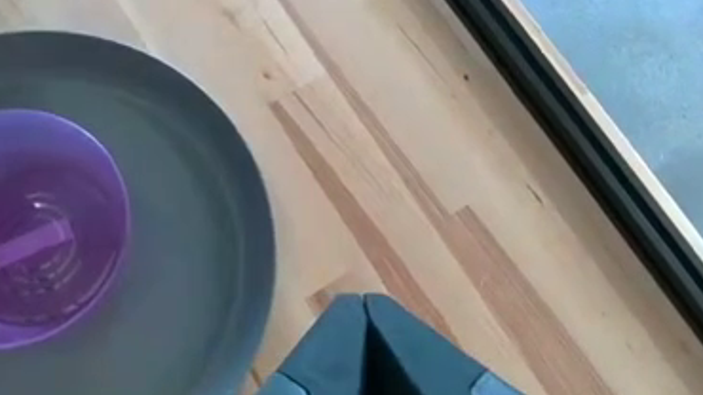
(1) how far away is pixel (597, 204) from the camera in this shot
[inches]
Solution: 15.7 in
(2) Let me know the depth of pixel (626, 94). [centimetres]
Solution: 142.6 cm
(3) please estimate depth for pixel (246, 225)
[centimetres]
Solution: 35.3 cm
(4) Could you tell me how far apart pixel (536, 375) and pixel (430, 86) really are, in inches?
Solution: 7.4 in
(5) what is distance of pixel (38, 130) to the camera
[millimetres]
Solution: 345 mm
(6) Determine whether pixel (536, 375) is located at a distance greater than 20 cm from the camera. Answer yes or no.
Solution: yes
